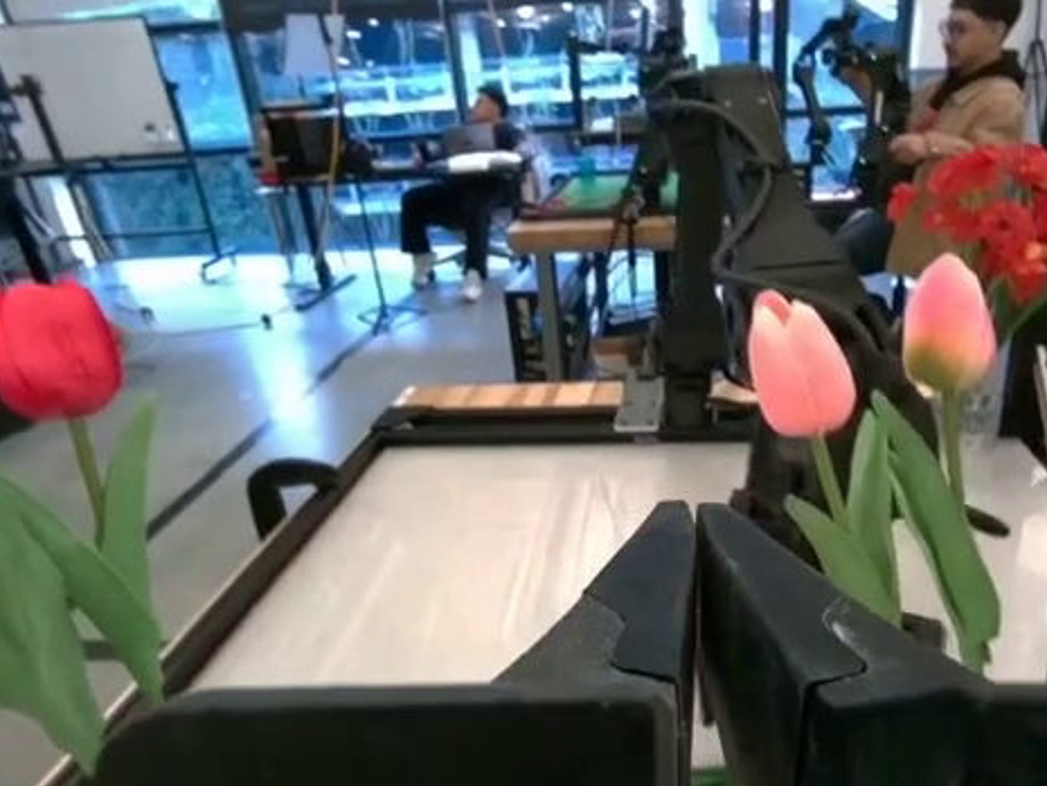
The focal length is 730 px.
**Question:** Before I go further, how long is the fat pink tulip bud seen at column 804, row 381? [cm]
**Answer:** 4.2

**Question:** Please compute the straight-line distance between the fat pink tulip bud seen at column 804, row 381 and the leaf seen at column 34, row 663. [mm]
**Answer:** 248

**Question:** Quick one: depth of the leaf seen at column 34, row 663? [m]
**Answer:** 0.217

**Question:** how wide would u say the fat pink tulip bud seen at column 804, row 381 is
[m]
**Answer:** 0.030

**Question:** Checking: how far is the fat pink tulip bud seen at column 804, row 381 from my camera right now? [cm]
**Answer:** 22.6

